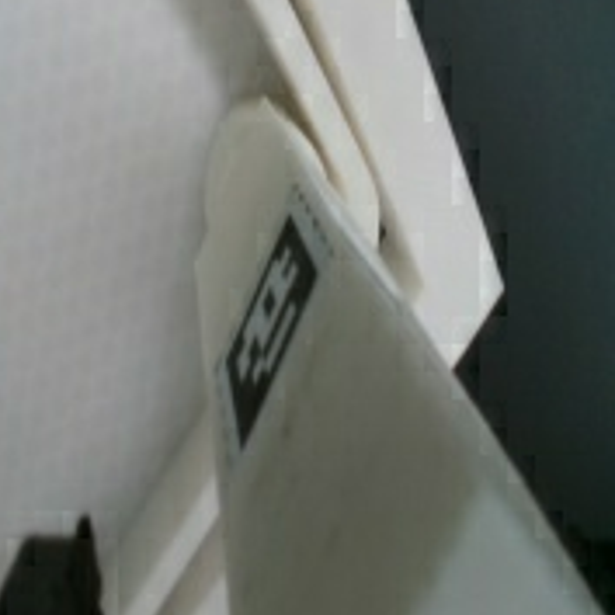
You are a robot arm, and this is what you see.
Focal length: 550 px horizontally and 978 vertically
farther from viewpoint the spot at pixel <575, 144> vs the leg at <272, 317>	spot at pixel <575, 144>
the spot at pixel <609, 95> z distance from camera (cm)	20.1
camera-nearest of the spot at pixel <536, 112> and the spot at pixel <95, 147>	spot at pixel <95, 147>
the spot at pixel <550, 85> z distance from camera (cm)	19.3
range the spot at pixel <550, 85> to the leg at <272, 317> (cm)	14.7
